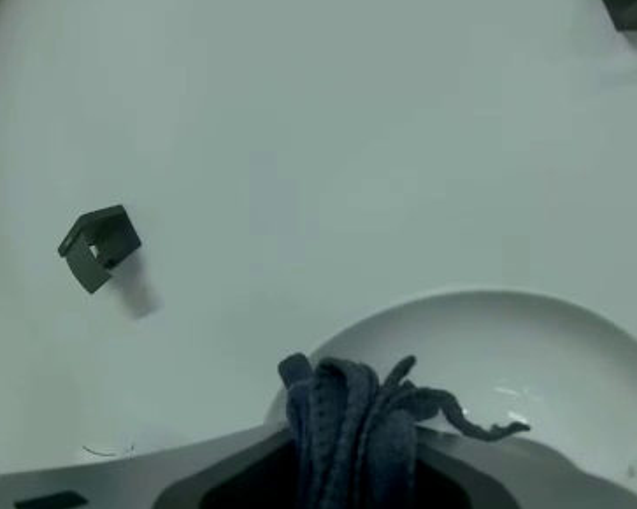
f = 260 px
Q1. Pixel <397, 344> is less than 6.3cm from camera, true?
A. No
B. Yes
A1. A

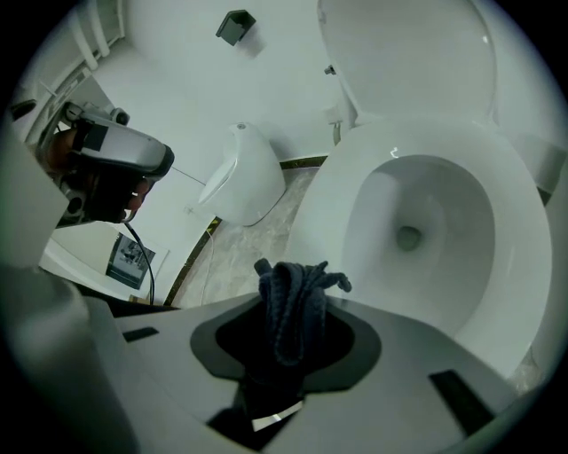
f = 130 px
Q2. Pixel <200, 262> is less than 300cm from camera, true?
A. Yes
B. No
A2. A

